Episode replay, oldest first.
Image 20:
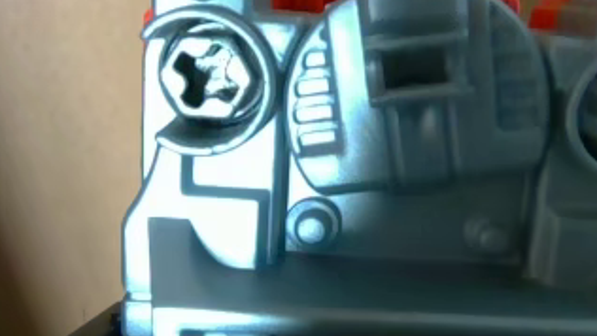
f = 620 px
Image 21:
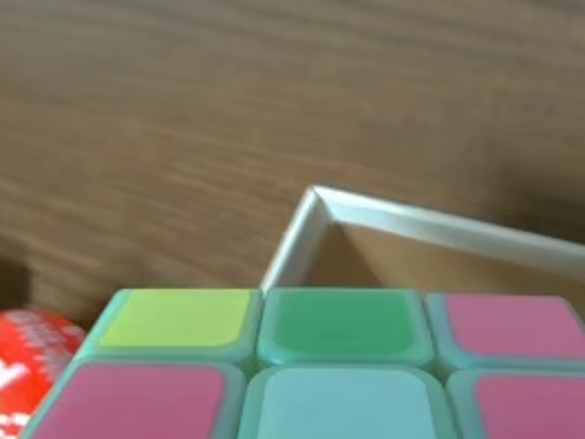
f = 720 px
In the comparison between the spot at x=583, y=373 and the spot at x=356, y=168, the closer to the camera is the spot at x=583, y=373.
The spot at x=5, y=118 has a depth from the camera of 16 inches.
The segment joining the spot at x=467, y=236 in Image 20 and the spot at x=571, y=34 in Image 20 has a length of 1 inch.
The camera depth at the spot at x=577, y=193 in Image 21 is 10 inches.
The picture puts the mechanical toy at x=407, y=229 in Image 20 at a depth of 3 inches.
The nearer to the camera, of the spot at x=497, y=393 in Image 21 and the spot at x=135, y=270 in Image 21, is the spot at x=497, y=393 in Image 21.
